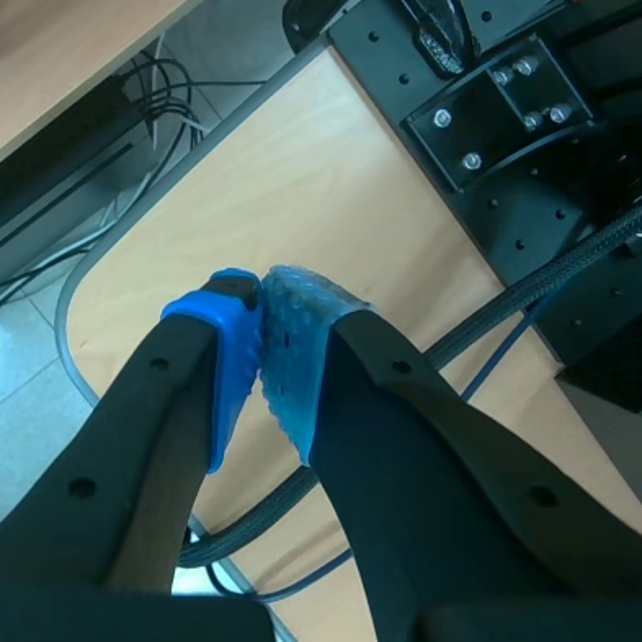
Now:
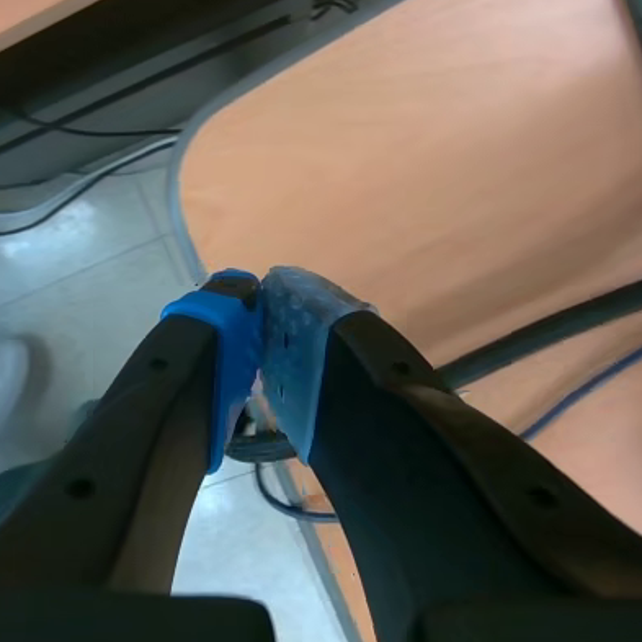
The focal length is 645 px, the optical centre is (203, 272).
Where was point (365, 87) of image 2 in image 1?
[203, 223]
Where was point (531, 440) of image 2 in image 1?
hidden
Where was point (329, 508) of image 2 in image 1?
[277, 584]
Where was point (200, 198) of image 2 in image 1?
[91, 349]
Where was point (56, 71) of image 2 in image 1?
out of view
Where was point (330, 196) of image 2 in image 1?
hidden
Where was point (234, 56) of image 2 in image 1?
[92, 184]
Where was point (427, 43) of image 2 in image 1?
[242, 177]
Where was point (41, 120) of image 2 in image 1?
out of view
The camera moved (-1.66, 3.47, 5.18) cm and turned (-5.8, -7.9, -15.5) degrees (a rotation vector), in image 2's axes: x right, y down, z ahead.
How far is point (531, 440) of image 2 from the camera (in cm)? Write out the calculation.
Same point in image 1: hidden, so can't triangulate
Depth ~ 33.8 cm
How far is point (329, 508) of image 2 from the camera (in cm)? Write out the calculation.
Same point in image 1: (277, 584)
Lens distortion: small
Without the rotation = (277, 584) rotated by (5.8, 7.9, 15.5) degrees = (287, 532)
Disparity in x = 287 - 329 = -42 px
Pixels from centre = 287 - 203 = 84 px
Depth = (focal length * move right - pixels from centre * move ahead) / disparity = (645 * (-1.66) - 84 * 5.18) / (-42) = (-1070.7 - 435.12) / (-42) = -1505.82 / (-42) = 35.9 cm
